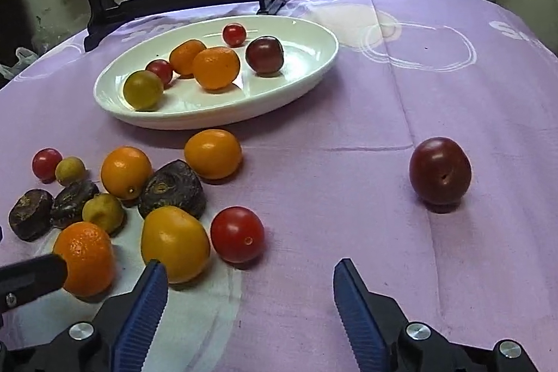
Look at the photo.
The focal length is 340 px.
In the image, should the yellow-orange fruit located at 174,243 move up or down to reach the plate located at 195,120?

up

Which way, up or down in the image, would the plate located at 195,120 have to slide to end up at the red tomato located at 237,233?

down

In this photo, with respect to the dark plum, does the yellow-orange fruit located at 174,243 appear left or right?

left

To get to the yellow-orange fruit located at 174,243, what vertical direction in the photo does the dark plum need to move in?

down

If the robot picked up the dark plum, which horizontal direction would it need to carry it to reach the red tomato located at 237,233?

left

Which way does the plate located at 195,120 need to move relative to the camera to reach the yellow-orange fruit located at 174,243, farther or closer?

closer

